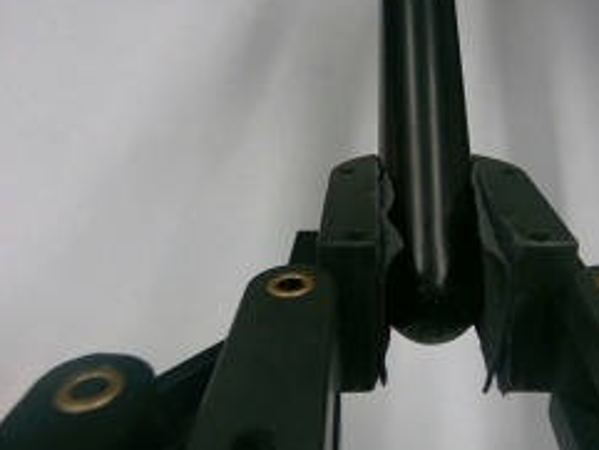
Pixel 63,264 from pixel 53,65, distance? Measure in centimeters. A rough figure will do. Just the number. 13
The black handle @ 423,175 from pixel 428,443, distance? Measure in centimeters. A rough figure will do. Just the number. 9
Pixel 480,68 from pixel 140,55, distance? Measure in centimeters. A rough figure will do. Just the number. 17
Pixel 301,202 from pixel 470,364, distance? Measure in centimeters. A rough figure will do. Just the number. 9
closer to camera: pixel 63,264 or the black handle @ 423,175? black handle @ 423,175
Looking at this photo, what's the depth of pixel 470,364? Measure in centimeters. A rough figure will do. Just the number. 16
